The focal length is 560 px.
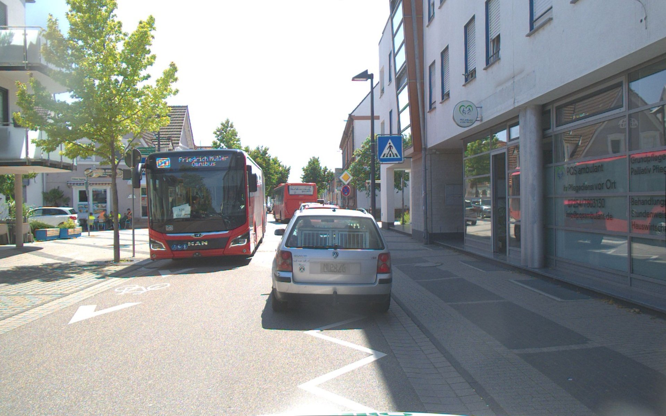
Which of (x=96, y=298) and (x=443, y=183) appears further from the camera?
(x=443, y=183)

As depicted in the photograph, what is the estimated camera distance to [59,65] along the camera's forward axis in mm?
14831

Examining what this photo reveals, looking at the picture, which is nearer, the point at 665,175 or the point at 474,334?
the point at 474,334

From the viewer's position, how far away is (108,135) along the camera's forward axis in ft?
52.2

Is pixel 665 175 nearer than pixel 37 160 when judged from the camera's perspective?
Yes

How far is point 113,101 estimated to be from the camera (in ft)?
52.8

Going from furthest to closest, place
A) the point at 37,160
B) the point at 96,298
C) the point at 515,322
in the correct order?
the point at 37,160, the point at 96,298, the point at 515,322

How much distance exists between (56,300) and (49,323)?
2307 millimetres

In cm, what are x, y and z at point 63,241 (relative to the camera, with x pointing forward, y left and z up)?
(2446, 1201, -152)

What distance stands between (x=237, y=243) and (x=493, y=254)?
21.3 feet

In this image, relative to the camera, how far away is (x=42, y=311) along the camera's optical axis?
8.76 meters

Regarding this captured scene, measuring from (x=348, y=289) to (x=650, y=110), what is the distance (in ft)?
16.4

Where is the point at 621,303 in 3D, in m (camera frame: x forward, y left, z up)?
(7.70, -3.89, -1.29)

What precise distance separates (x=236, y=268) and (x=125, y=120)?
5.82 meters

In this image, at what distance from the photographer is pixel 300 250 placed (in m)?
7.33

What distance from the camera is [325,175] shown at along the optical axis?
54.6 meters

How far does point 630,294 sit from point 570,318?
4.10 feet

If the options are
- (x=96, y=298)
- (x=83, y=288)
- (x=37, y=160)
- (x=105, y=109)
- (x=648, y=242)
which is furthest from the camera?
(x=37, y=160)

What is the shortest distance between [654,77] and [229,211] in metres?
9.85

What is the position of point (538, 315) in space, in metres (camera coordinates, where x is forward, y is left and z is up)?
(7.38, -2.63, -1.39)

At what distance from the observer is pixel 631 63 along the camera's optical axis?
7.61m

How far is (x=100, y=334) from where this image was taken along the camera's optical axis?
6856mm

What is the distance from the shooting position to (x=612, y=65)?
25.4ft
